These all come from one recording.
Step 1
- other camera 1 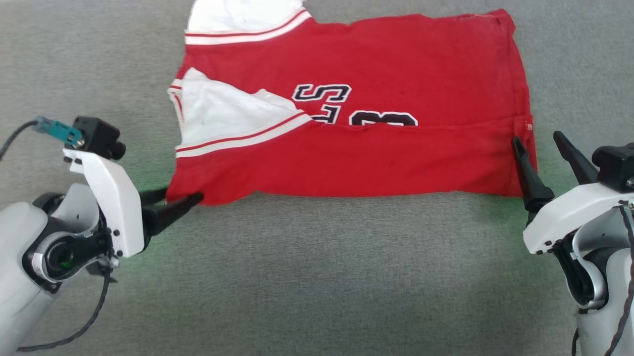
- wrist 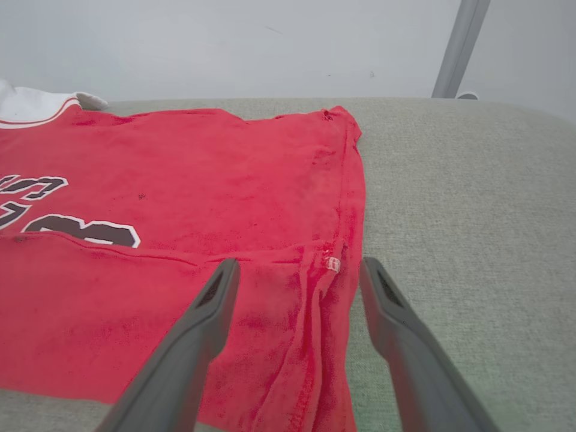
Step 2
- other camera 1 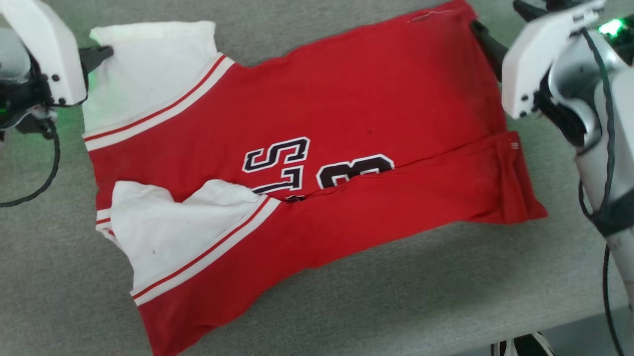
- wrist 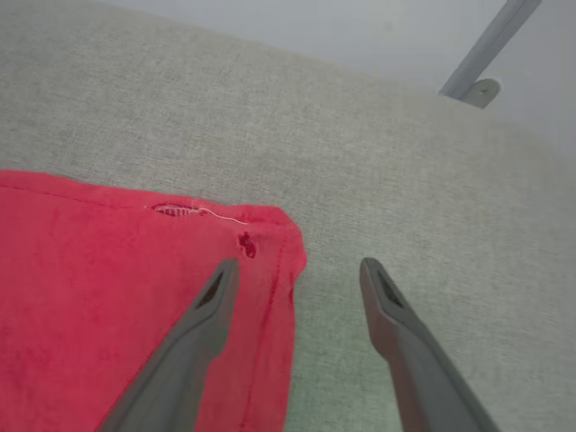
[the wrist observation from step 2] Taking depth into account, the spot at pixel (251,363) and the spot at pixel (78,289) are 90 millimeters apart.
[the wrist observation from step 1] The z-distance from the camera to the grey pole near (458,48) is 432 millimeters.
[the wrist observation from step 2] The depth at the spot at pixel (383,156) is 220 millimeters.
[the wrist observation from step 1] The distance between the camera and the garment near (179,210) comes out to 206 millimeters.
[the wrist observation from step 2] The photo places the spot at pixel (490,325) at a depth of 180 millimeters.
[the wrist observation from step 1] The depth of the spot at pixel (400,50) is 439 millimeters.
